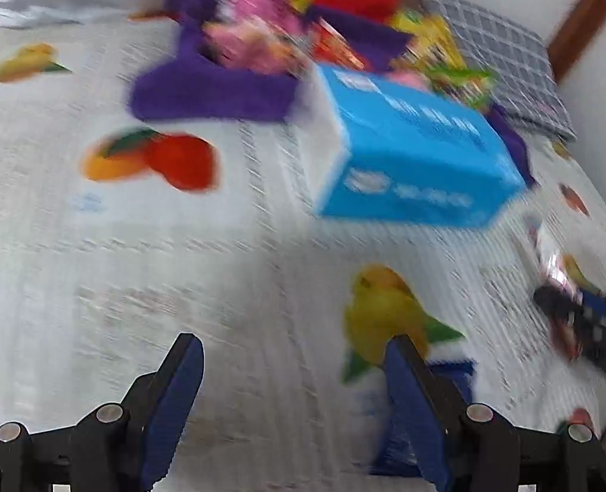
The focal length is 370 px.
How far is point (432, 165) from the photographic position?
19.7 cm

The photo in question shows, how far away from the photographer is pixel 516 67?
0.503 m

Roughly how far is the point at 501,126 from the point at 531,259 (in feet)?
0.525

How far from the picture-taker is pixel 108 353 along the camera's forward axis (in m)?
0.134

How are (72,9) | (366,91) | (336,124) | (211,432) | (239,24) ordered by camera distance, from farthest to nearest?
(72,9) → (239,24) → (366,91) → (336,124) → (211,432)

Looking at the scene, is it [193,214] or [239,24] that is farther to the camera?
[239,24]

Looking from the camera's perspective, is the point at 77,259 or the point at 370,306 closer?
the point at 77,259

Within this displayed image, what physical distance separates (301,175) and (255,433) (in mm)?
157

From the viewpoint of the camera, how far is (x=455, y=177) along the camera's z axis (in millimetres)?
209

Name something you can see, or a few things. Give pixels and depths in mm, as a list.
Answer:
- checked cloth [497, 37]: 486 mm
- fruit-print tablecloth [62, 251]: 151 mm
- blue tissue pack [408, 144]: 192 mm
- purple cloth [211, 96]: 223 mm

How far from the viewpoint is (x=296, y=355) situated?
0.533 feet

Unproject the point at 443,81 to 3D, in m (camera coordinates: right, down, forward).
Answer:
(0.143, -0.166, 0.326)

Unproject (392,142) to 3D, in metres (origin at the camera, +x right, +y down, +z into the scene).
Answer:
(0.048, -0.056, 0.188)

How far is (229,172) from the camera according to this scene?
215mm

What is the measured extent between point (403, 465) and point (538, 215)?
0.995 feet

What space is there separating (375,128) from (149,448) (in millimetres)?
179

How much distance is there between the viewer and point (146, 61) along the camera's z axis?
0.834 ft

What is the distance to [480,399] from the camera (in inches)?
6.94
